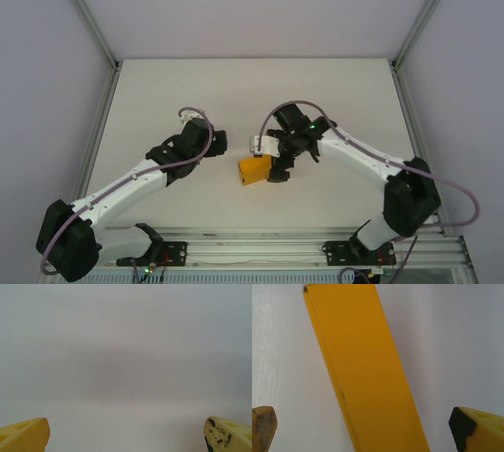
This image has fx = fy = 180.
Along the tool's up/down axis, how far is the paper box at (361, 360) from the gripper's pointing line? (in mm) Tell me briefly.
23 millimetres up in the wrist view.
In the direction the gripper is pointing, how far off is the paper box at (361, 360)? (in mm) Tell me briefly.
22 millimetres in the pointing direction.
